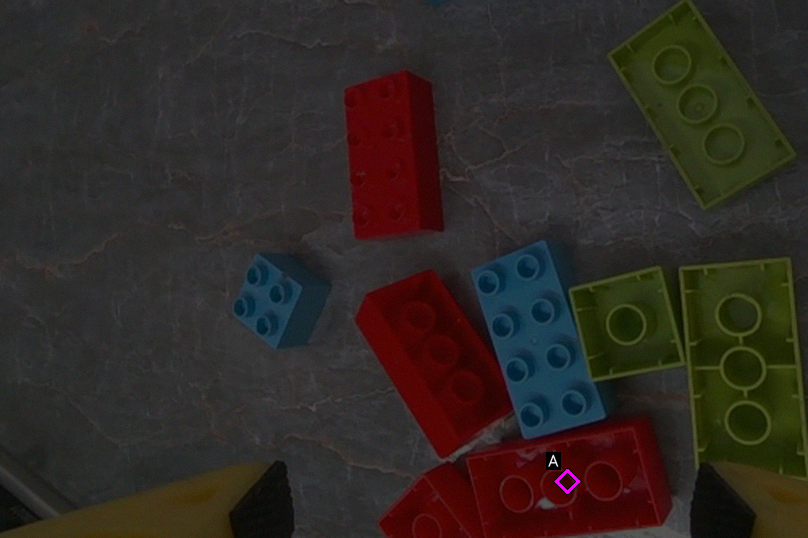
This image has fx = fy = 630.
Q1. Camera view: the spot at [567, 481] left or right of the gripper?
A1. right

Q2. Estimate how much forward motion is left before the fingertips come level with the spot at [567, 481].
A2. 91mm

